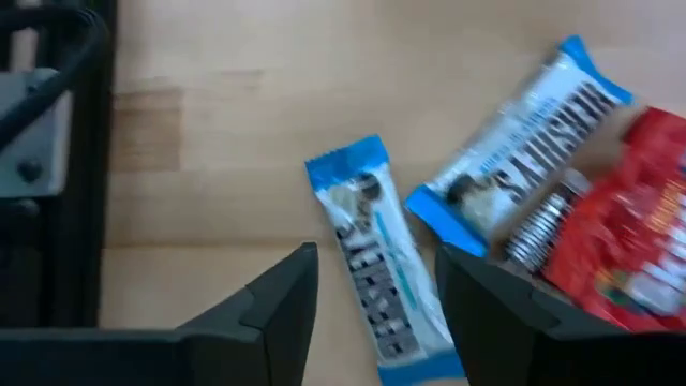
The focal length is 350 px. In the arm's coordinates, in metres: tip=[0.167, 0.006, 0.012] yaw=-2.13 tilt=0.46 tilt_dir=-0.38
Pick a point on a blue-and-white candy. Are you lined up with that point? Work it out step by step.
Blue-and-white candy: pixel (359, 204)
Spot straight below the gripper: (378, 254)
Offset right in the image ~ -0.007 m
Offset up in the image ~ 0.018 m
Image right, in the arm's axes = (cos(yaw), sin(yaw)) = (cos(-2.13), sin(-2.13)) = (-0.531, -0.848)
Image up, in the arm's axes = (-sin(yaw), cos(yaw)) = (0.848, -0.531)
Move = offset right * image right + offset up * image up = -0.007 * (-0.531, -0.848) + 0.018 * (0.848, -0.531) = (0.019, -0.004) m
Target = tip + move = (0.167, 0.006) + (0.019, -0.004) = (0.186, 0.002) m
Distance to move = sqrt(0.019**2 + (-0.004)**2) = 0.019 m
Lined up (within 0.02 m)? 0.019 < 0.02, so yes
